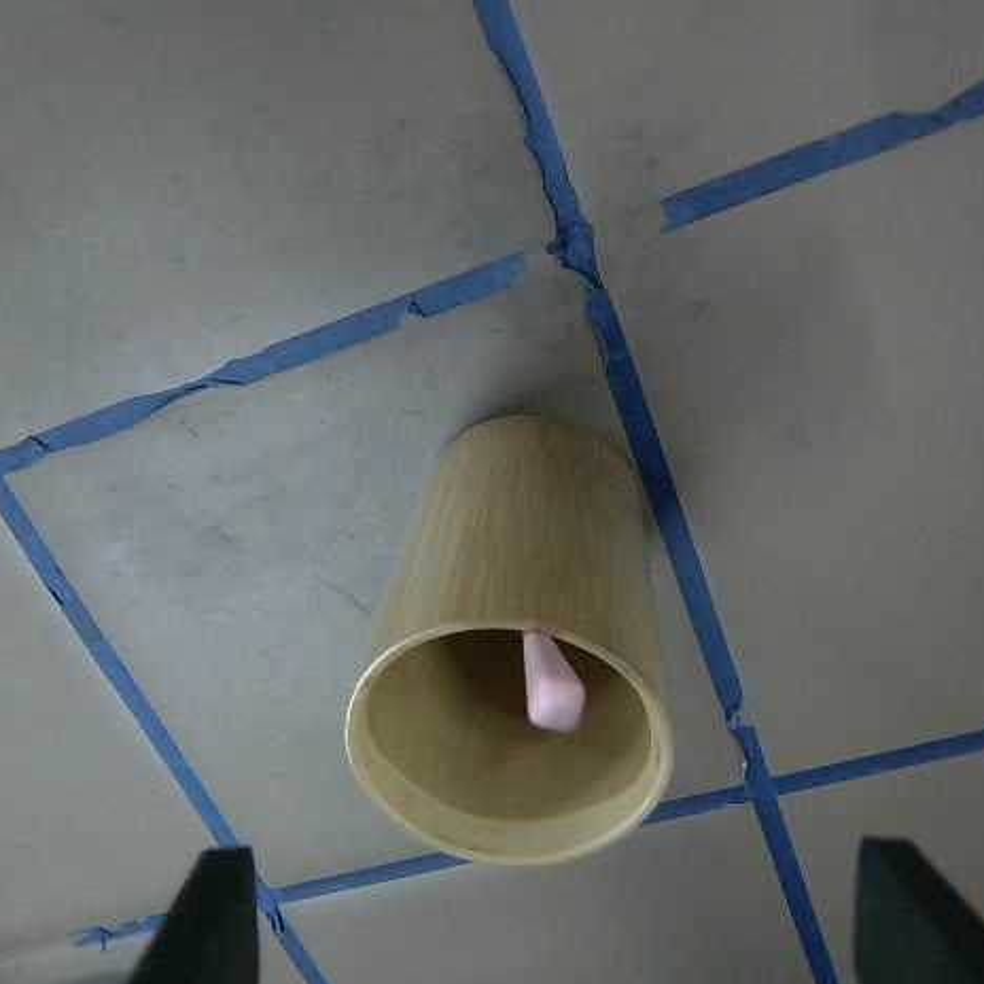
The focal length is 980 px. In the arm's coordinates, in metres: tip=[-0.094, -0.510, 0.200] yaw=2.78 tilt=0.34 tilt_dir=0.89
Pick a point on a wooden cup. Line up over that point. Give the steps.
Wooden cup: pixel (514, 560)
Going straight down, the gripper lands at: (565, 590)
Offset right in the picture ≈ -0.014 m
Offset up in the picture ≈ 0.003 m
Picture right, in the arm's axes = (cos(yaw), sin(yaw)) = (cos(2.78), sin(2.78)) = (-0.935, 0.354)
Picture up, in the arm's axes = (-sin(yaw), cos(yaw)) = (-0.354, -0.935)
Move = offset right · picture right + offset up · picture up = -0.014 · (-0.935, 0.354) + 0.003 · (-0.354, -0.935) = (0.012, -0.008) m
Goal = tip + move = (-0.094, -0.510) + (0.012, -0.008) = (-0.082, -0.518) m
Length of the move = √(0.012² + (-0.008)²) = 0.014 m
Lined up already (within 0.02 m)? 0.014 < 0.02, so yes
